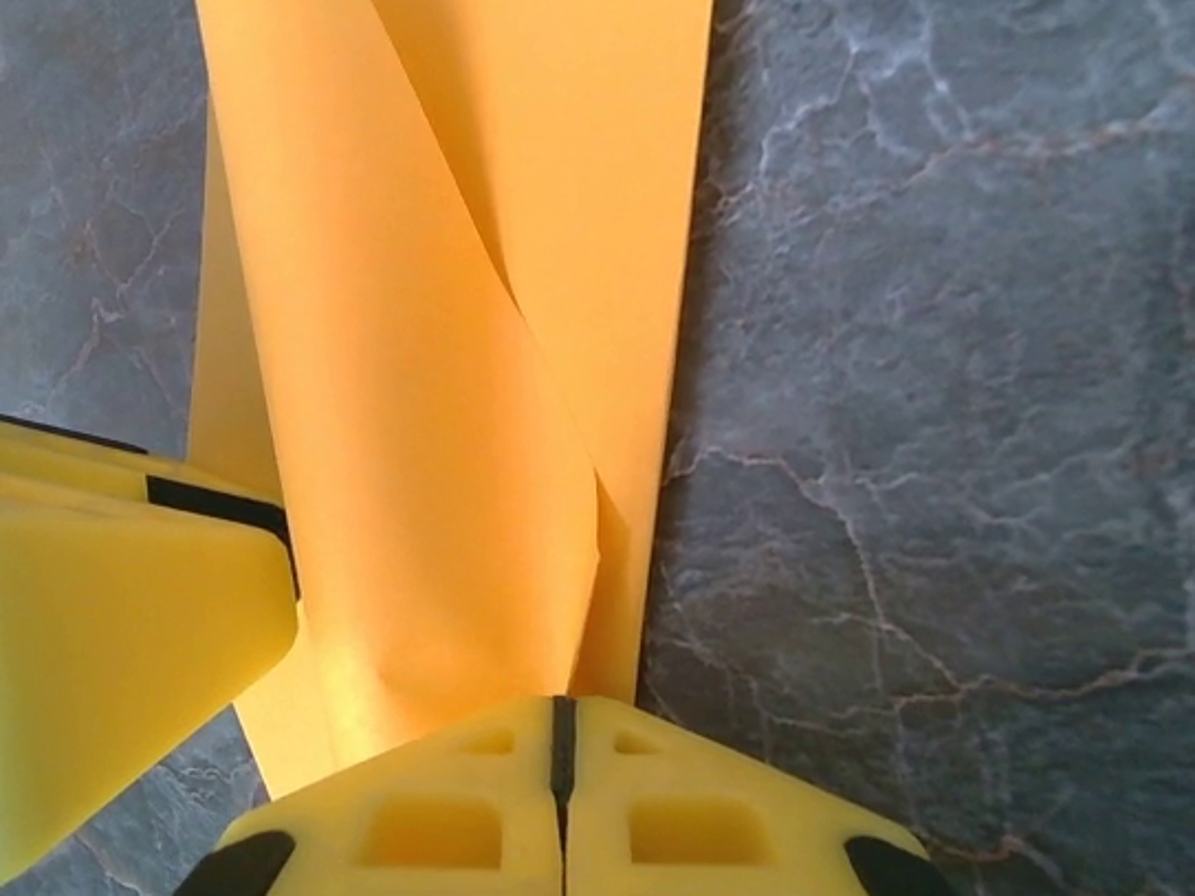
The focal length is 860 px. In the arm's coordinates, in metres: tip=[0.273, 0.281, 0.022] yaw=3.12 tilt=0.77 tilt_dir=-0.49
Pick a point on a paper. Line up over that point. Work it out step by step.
Paper: at (461, 130)
Where the gripper would land: (607, 719)
Offset right in the image ≈ -0.016 m
Offset up in the image ≈ 0.066 m
Image right, in the arm's axes = (cos(yaw), sin(yaw)) = (cos(3.12), sin(3.12)) = (-1.000, 0.022)
Image up, in the arm's axes = (-sin(yaw), cos(yaw)) = (-0.022, -1.000)
Move = offset right × image right + offset up × image up = -0.016 × (-1.000, 0.022) + 0.066 × (-0.022, -1.000) = (0.015, -0.066) m
Target = tip + move = (0.273, 0.281) + (0.015, -0.066) = (0.288, 0.215) m
Length of the move = √(0.015² + (-0.066)²) = 0.068 m
Lined up before moving (within 0.02 m)? 0.068 ≥ 0.02, so no
